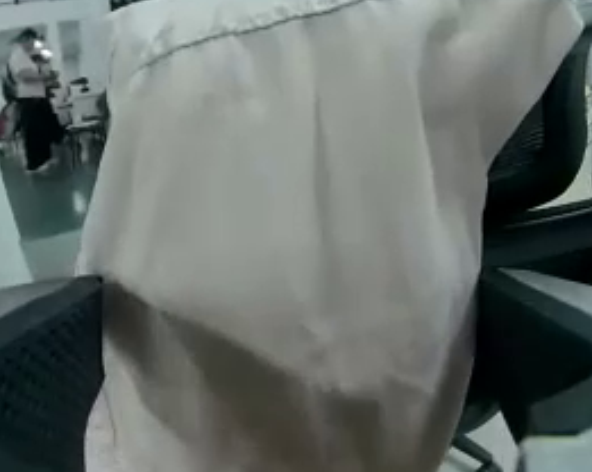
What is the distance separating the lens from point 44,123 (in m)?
3.371

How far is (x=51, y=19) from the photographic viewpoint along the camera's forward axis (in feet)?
15.003

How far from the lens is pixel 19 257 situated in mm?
1694

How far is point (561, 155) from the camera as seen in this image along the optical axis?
0.205 meters

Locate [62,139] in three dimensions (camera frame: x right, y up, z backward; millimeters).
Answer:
(-2874, 977, -3660)

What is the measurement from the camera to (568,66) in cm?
17.2

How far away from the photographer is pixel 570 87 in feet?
0.587

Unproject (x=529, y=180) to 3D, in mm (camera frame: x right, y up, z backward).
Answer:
(167, 29, -219)

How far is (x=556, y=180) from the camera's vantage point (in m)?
0.214

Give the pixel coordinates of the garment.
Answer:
[318,203]

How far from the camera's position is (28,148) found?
10.885 feet
